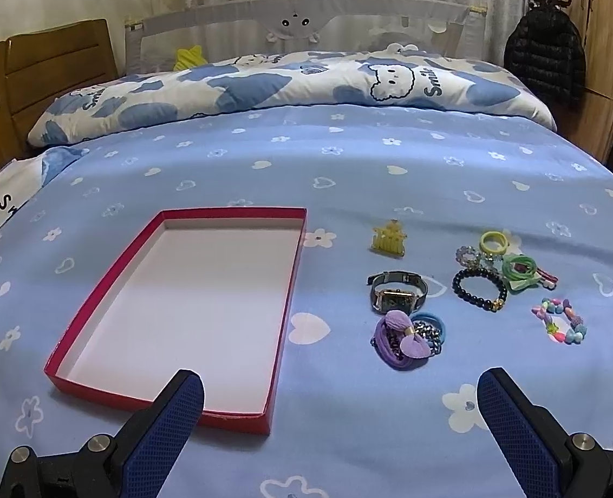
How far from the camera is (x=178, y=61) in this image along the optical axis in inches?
60.27

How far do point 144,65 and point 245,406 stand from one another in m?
2.003

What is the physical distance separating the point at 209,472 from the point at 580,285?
437mm

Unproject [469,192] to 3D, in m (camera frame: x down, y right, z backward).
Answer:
(-0.099, 0.271, -0.512)

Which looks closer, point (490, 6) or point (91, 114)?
point (91, 114)

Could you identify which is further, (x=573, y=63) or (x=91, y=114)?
(x=573, y=63)

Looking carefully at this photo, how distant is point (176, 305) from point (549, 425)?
1.097ft

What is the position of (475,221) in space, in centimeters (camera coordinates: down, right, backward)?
(-4.4, 24.3, -44.1)

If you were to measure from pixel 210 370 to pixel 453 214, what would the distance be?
38.7cm

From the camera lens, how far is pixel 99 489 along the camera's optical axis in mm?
46

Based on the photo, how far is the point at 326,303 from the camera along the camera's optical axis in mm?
324

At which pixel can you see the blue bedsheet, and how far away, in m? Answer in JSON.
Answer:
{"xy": [335, 165], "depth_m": 0.599}

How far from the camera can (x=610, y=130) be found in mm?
1307

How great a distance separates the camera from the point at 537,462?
0.054 meters

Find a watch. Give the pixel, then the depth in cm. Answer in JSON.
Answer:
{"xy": [396, 291], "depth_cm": 30.1}

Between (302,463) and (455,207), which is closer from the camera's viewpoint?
(302,463)

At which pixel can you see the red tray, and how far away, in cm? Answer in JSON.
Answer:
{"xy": [110, 279], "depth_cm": 33.7}

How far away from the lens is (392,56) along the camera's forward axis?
115.9 centimetres

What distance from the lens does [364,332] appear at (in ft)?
0.946

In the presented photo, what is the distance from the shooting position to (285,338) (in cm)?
28.8

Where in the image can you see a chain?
(426, 330)
